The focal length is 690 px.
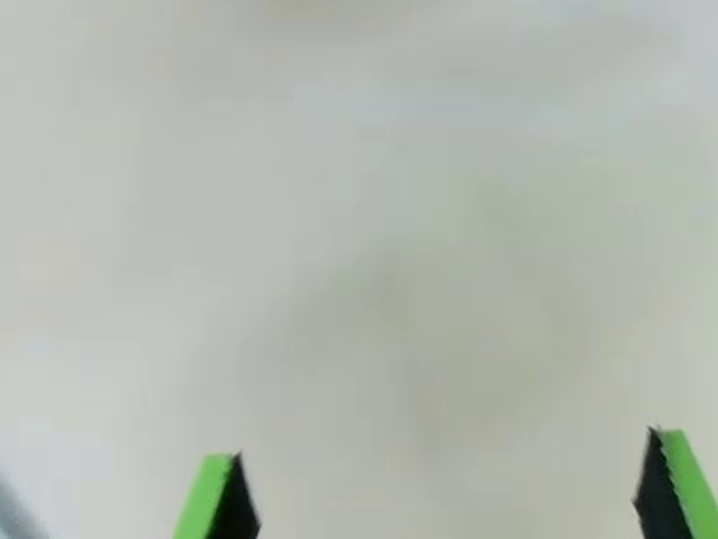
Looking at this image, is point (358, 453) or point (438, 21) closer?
point (438, 21)

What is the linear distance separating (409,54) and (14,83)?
8.23 inches

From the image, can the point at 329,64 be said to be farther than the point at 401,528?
No

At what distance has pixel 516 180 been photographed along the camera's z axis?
293mm

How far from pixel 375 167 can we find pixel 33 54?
0.625 ft

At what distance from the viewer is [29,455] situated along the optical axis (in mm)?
382

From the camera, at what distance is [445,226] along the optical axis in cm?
30.4

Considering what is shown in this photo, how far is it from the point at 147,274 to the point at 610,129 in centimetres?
23.0

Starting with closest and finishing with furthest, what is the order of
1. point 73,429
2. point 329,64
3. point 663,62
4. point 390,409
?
point 663,62, point 329,64, point 390,409, point 73,429

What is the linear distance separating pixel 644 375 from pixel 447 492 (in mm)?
114

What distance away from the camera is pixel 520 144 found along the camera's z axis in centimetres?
28.8

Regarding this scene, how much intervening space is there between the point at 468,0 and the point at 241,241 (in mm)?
151

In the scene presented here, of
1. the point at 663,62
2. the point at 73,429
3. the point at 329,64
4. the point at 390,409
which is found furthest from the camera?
the point at 73,429

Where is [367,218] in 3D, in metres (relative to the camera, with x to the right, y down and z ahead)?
(0.004, -0.023, 0.310)

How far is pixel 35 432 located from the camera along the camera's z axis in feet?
1.238

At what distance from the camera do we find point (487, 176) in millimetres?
295

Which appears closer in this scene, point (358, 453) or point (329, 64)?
point (329, 64)

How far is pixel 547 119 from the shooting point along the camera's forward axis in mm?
283

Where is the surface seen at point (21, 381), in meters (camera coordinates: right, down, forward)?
(-0.199, 0.064, 0.370)

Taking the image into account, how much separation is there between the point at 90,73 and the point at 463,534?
30.1 centimetres

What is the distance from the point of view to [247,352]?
1.107 feet

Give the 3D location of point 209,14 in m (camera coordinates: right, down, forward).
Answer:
(-0.071, -0.117, 0.300)

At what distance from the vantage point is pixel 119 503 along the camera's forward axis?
377mm
